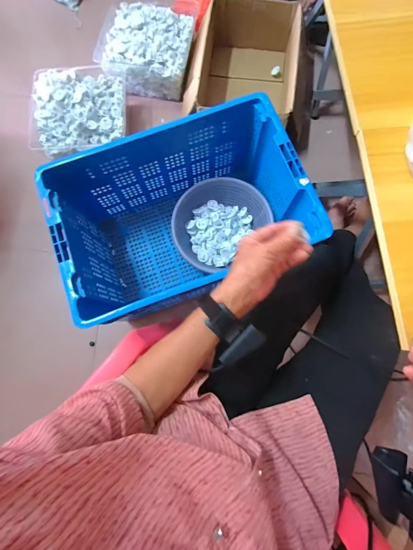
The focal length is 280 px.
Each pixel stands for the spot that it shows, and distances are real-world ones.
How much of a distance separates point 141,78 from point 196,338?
3.258ft

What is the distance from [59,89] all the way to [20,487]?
1.04m

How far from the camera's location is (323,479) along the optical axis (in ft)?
1.32

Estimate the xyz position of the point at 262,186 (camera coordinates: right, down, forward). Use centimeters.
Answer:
(16.9, -27.1, 85.4)

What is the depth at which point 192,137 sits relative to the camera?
0.73 m

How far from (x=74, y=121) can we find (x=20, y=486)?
0.97 metres

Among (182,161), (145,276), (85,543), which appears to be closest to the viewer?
(85,543)

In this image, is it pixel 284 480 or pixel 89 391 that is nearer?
pixel 89 391

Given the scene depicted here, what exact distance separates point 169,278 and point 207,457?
0.64 meters

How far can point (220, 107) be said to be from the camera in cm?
67.4

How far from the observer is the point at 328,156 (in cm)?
97.6

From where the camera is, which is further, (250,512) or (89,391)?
(89,391)

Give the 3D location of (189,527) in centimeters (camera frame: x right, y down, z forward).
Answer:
(-1.6, 23.8, 26.9)

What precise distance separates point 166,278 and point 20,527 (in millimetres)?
758

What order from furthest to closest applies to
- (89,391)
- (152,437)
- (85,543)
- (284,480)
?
(284,480), (89,391), (152,437), (85,543)

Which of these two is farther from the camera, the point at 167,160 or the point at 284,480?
the point at 167,160

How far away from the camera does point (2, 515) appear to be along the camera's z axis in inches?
6.81

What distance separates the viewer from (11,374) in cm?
140.3

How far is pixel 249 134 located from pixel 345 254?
0.41m

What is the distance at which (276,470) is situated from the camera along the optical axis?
15.14 inches

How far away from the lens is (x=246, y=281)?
1.201 ft

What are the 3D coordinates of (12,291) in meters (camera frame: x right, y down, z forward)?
(-0.819, 0.069, 1.183)

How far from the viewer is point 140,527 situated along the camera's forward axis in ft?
0.79
